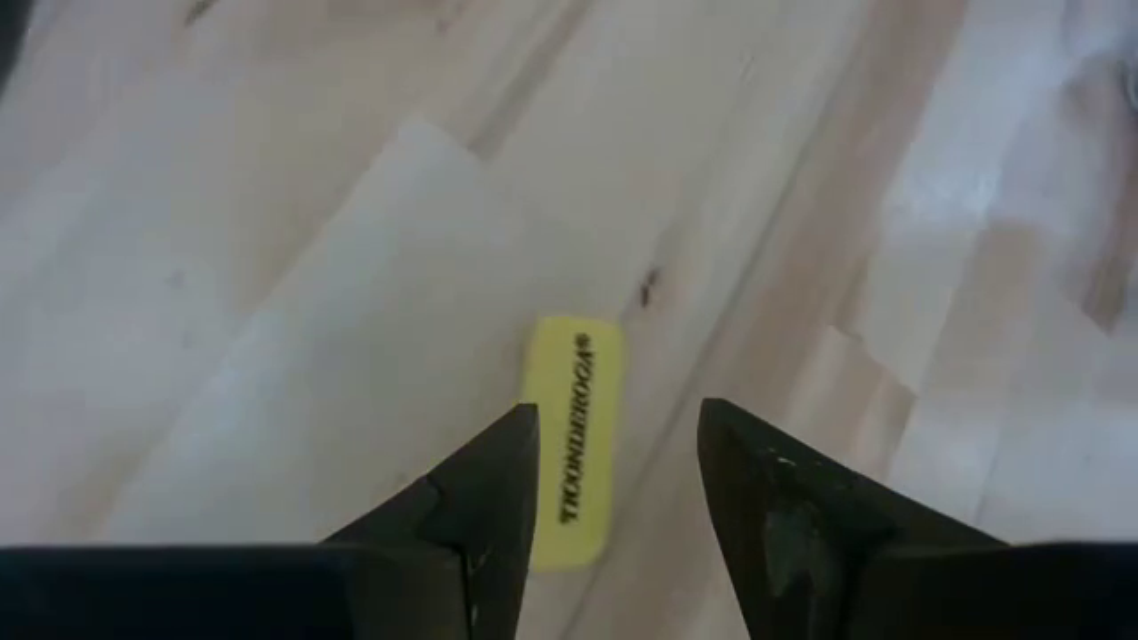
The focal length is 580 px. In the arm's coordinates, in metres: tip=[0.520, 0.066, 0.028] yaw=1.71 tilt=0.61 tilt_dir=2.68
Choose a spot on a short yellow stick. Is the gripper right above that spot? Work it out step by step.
Short yellow stick: at (569, 441)
Where the gripper would land: (570, 422)
Offset right in the image ≈ 0.000 m
Offset up in the image ≈ -0.005 m
Image right, in the arm's axes = (cos(yaw), sin(yaw)) = (cos(1.71), sin(1.71)) = (-0.139, 0.990)
Image up, in the arm's axes = (-sin(yaw), cos(yaw)) = (-0.990, -0.139)
Move = offset right × image right + offset up × image up = 0.000 × (-0.139, 0.990) + (-0.005) × (-0.990, -0.139) = (0.005, 0.001) m
Goal = tip + move = (0.520, 0.066) + (0.005, 0.001) = (0.525, 0.067) m
Length of the move = √(0.005² + 0.001²) = 0.005 m
Lined up (within 0.02 m)? 0.005 < 0.02, so yes
